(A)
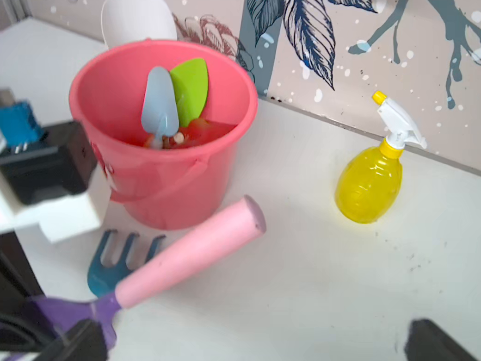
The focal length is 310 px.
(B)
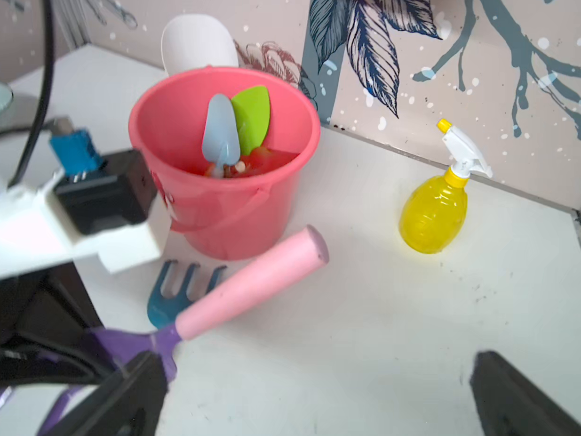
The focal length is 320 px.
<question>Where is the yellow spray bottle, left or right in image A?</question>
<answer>Right</answer>
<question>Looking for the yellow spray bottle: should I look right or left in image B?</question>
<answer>Right</answer>
